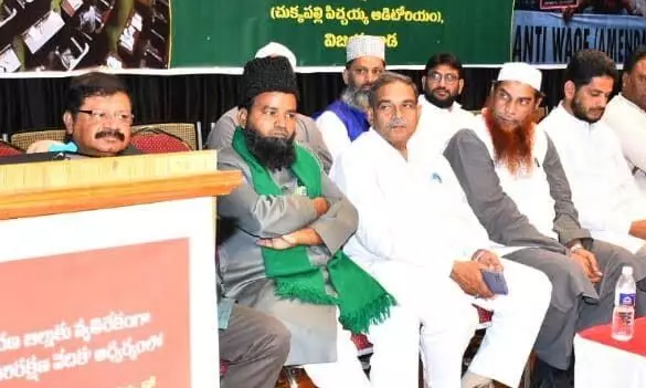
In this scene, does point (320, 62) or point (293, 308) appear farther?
point (320, 62)

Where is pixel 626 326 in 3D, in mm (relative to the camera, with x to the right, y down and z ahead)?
(883, 382, 3022)

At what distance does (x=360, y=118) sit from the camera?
458 centimetres

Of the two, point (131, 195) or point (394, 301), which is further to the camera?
point (394, 301)

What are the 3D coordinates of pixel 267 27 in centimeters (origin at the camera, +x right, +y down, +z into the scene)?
(-29, -89, 530)

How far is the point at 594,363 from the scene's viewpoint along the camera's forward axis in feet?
9.51

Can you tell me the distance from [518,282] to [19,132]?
2225 mm

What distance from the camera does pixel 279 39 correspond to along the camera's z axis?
5.35 metres

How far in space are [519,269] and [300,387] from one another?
1004 millimetres

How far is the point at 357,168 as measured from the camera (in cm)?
338

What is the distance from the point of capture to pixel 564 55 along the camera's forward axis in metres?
6.83

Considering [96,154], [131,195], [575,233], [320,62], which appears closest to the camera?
[131,195]

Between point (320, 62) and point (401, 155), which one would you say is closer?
point (401, 155)

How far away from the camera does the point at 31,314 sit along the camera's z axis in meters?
1.46

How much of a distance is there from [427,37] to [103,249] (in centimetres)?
472

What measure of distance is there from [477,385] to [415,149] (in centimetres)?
111

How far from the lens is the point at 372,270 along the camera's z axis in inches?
132

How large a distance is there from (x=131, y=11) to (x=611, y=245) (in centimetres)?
243

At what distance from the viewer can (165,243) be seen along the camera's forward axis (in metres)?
1.62

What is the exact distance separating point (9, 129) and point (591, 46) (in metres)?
4.17

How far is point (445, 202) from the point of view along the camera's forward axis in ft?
11.9

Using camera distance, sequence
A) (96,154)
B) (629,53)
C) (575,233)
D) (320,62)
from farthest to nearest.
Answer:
(629,53) > (320,62) > (575,233) > (96,154)

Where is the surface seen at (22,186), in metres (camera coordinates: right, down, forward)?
(-0.44, -0.01, 1.44)
